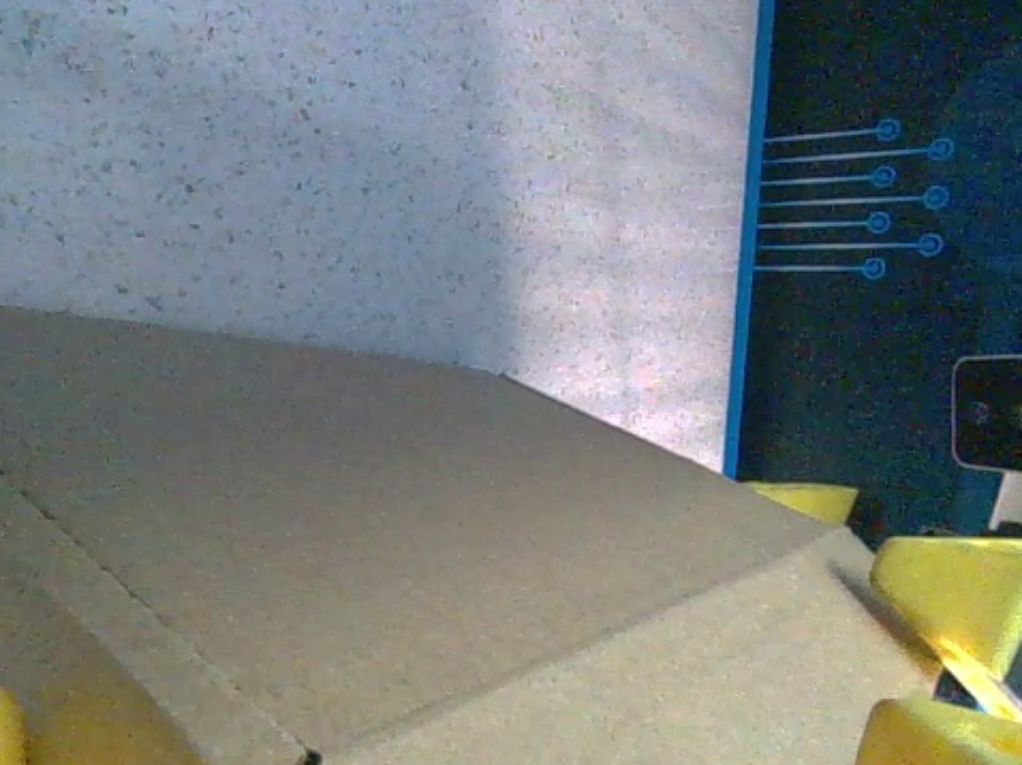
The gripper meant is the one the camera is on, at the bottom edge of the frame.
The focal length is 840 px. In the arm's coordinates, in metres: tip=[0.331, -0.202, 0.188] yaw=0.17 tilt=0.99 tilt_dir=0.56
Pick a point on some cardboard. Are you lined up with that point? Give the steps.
Cardboard: pixel (509, 678)
Spot straight below the gripper: (436, 737)
Gap right in the picture ~ 0.021 m
Gap up in the picture ~ -0.002 m
Picture right, in the arm's axes = (cos(yaw), sin(yaw)) = (cos(0.17), sin(0.17)) = (0.986, 0.169)
Picture up, in the arm's axes = (-sin(yaw), cos(yaw)) = (-0.169, 0.986)
Move = gap right * picture right + gap up * picture up = 0.021 * (0.986, 0.169) + (-0.002) * (-0.169, 0.986) = (0.021, 0.002) m
Goal = tip + move = (0.331, -0.202) + (0.021, 0.002) = (0.352, -0.200) m
Distance to move = sqrt(0.021**2 + 0.002**2) = 0.021 m
Lined up (within 0.02 m)? 0.021 >= 0.02, so no
